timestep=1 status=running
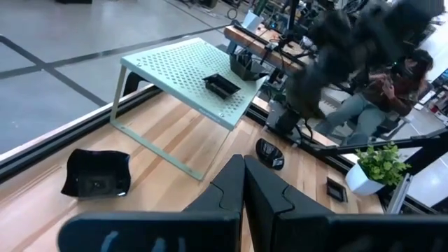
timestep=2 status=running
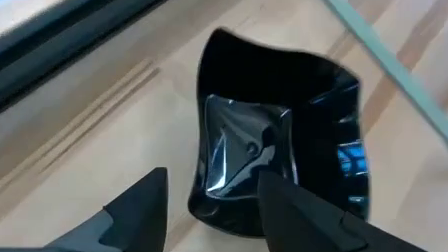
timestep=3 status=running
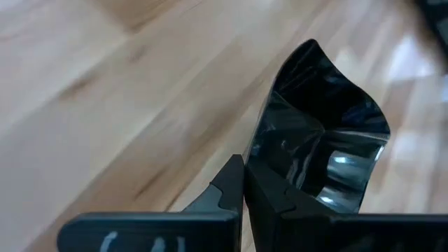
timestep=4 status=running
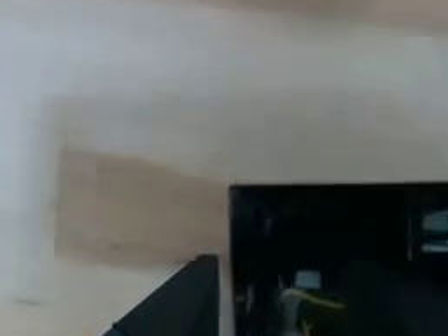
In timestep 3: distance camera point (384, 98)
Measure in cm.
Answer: 26.5
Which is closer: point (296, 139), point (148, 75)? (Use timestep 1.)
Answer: point (148, 75)
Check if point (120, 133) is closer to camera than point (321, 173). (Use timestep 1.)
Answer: yes
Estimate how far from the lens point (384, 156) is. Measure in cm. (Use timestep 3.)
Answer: 25.1
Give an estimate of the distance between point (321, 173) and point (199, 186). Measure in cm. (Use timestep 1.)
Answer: 41.1
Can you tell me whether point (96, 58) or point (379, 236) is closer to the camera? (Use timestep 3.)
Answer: point (379, 236)
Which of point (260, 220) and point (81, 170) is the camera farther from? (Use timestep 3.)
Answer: point (81, 170)
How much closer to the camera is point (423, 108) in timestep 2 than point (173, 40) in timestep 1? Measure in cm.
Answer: 318.6
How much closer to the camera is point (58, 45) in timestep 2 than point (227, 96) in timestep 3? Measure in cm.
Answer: 2.6
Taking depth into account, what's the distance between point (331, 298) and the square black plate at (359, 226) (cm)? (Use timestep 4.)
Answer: 1.6
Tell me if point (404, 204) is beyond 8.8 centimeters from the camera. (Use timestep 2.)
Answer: yes
